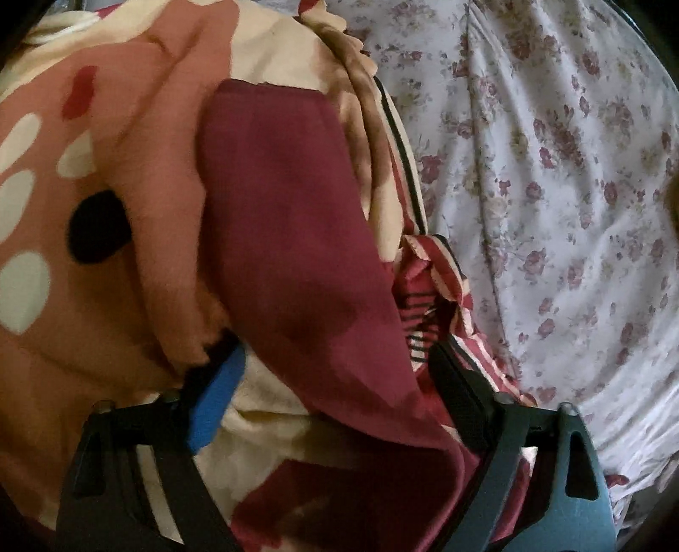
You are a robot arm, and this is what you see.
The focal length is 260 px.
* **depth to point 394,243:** 168 millimeters
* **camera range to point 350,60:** 153 millimeters
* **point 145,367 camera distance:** 78 millimeters
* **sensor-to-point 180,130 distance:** 71 millimeters
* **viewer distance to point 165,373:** 82 millimeters
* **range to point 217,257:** 87 millimeters
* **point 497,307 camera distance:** 210 millimeters
